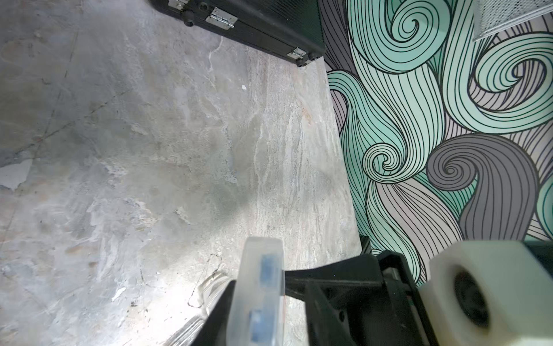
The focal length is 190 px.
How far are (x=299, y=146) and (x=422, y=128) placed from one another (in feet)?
1.093

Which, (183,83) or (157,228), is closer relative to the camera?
(157,228)

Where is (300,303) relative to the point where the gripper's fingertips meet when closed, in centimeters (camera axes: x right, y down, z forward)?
(5.2, 16.7, 26.2)

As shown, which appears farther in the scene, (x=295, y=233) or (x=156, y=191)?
(x=295, y=233)

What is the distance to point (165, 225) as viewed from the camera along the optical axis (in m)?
0.205

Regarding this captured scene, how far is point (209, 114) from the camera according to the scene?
25.5cm

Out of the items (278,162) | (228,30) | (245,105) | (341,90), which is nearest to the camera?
(228,30)

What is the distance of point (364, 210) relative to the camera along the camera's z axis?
25.23 inches

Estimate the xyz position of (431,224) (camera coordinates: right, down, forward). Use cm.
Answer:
(43.9, 12.2, 53.5)

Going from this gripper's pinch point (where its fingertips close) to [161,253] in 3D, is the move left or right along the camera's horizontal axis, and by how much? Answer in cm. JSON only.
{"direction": "left", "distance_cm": 11.5}

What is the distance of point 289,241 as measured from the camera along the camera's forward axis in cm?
35.0

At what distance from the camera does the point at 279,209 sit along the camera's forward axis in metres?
0.339

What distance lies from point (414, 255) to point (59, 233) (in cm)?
76.1

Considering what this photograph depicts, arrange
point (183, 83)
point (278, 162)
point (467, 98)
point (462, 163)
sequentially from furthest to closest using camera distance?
point (462, 163) > point (467, 98) > point (278, 162) > point (183, 83)

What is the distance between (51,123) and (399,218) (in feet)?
2.365

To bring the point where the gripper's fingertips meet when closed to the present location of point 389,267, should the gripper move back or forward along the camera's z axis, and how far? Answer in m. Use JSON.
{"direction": "forward", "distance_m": 0.051}

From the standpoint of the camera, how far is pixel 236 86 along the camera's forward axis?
0.291 meters

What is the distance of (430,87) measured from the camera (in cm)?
45.2

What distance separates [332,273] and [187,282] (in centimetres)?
16.6

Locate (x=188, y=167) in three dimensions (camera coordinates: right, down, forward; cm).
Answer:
(-9.9, -1.0, 22.8)

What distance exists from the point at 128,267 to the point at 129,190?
0.067 metres

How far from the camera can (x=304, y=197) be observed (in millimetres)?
397

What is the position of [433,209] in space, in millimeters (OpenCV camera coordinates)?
(435, 83, 522)

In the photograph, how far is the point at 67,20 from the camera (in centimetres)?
16.4

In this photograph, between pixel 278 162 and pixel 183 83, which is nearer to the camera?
pixel 183 83

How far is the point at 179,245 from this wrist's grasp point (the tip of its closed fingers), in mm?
158

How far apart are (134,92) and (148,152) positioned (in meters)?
0.057
